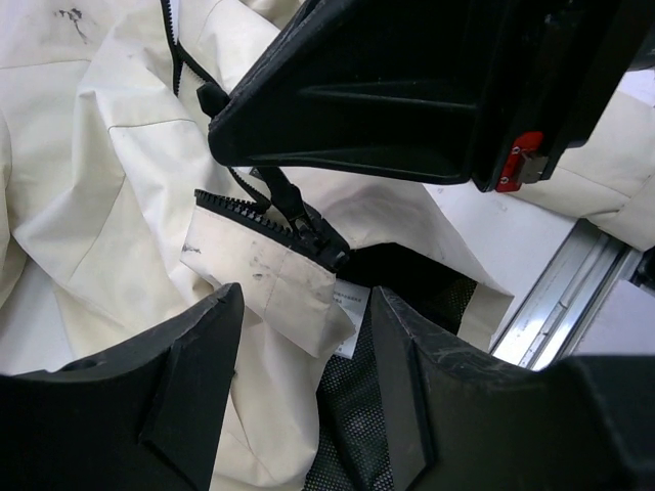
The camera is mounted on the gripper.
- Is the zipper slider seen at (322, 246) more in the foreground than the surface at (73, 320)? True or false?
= True.
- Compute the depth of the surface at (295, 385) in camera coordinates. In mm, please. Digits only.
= 265
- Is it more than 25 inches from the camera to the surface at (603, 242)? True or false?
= False.
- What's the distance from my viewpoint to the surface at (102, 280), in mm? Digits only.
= 324
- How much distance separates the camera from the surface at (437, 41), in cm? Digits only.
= 10.3
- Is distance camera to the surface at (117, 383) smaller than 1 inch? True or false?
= False.
